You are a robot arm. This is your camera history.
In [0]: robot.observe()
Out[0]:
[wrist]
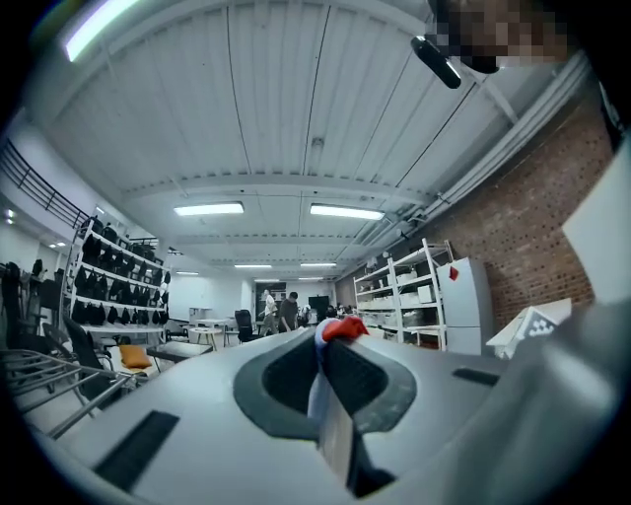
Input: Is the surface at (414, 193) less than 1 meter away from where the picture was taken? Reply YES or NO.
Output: NO
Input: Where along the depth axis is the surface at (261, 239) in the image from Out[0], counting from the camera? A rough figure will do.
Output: 3.7 meters
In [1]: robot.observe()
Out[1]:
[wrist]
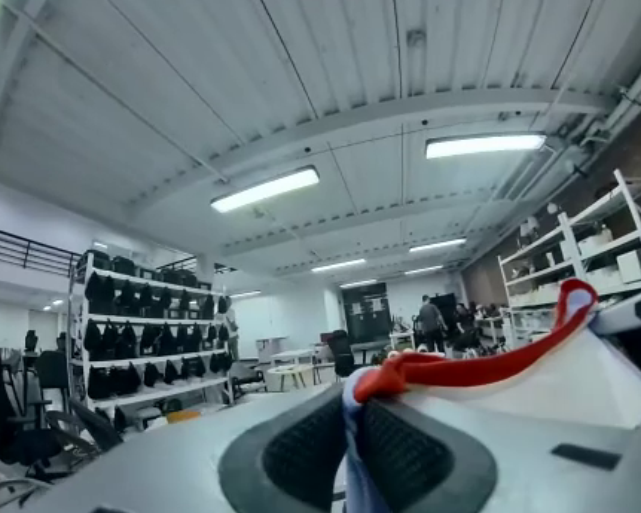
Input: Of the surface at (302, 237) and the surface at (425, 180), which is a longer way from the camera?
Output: The surface at (302, 237)
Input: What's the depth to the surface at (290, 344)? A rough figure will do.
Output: 4.7 meters
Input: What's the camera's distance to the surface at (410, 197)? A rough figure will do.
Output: 3.2 meters
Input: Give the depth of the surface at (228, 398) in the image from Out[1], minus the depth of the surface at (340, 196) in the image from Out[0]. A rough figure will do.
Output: 0.7 meters
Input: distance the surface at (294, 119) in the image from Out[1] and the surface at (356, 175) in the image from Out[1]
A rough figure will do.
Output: 1.1 meters
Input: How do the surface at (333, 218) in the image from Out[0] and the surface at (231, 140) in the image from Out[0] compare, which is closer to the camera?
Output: The surface at (231, 140) in the image from Out[0]
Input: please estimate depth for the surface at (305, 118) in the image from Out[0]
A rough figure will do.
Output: 1.2 meters
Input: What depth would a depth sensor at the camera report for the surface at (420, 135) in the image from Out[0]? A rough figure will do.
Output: 1.3 meters
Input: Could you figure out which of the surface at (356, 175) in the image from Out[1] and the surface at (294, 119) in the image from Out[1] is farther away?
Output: The surface at (356, 175) in the image from Out[1]
